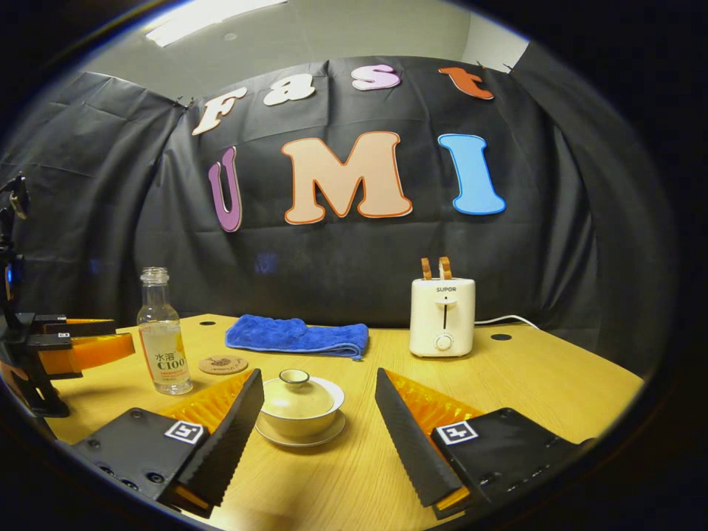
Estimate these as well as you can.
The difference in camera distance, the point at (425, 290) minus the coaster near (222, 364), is 95 millimetres.
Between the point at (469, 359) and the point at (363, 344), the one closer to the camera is the point at (469, 359).
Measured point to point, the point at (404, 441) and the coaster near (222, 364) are 385 millimetres apart.
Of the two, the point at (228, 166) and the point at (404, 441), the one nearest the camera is the point at (404, 441).
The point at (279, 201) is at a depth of 709 millimetres.
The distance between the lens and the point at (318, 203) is 690 millimetres.
